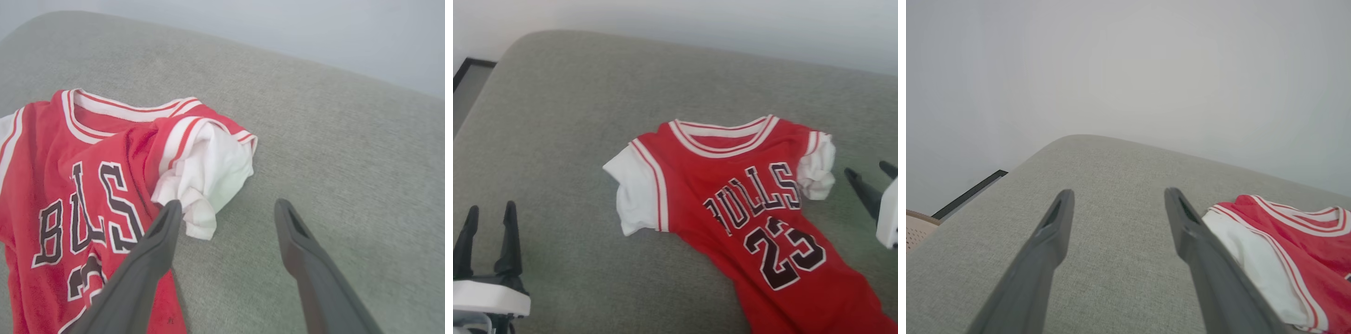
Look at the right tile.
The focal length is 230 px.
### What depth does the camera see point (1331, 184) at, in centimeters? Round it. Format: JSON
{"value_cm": 61}

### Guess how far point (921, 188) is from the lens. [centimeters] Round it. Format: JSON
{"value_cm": 63}

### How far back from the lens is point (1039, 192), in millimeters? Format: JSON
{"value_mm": 324}

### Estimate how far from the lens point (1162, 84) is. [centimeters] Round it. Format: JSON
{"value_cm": 59}

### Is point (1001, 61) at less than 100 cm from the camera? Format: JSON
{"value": true}

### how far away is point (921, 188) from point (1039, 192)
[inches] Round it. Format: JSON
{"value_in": 22}

